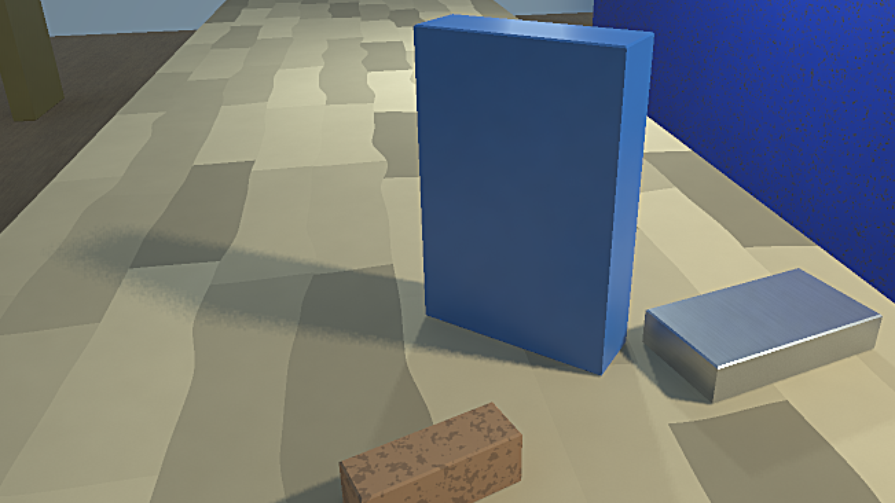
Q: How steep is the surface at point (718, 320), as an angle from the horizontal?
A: 0 degrees
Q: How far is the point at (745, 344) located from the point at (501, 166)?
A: 5 inches
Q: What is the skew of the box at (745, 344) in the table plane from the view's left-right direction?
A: 22 degrees
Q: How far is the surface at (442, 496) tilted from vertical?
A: 0 degrees
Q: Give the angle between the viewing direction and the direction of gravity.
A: 62 degrees
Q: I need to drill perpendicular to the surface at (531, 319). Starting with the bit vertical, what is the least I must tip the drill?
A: 90 degrees
